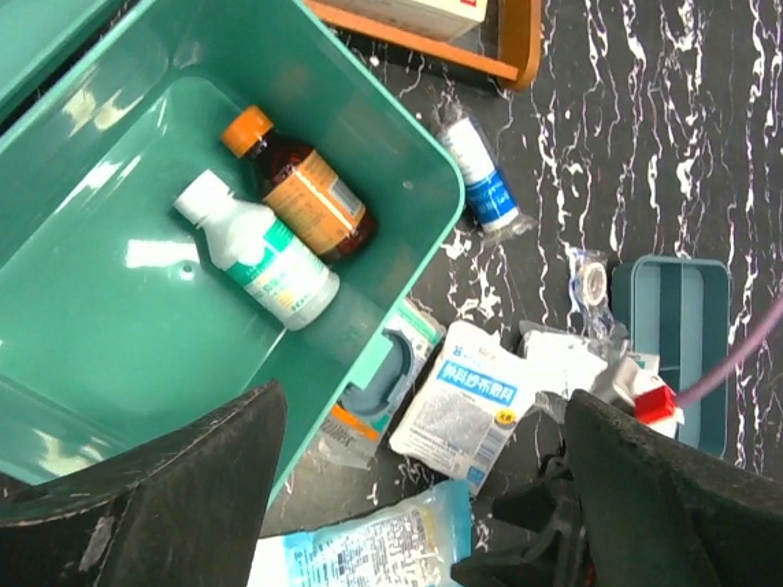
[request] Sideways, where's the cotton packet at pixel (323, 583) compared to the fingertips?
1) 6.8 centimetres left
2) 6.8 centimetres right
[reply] 1) 6.8 centimetres left
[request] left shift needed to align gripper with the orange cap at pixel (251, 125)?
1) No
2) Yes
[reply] 2) Yes
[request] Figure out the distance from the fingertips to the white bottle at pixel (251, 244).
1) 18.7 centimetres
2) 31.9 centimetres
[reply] 1) 18.7 centimetres
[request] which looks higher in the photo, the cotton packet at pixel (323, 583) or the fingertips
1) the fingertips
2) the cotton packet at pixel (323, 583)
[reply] 1) the fingertips
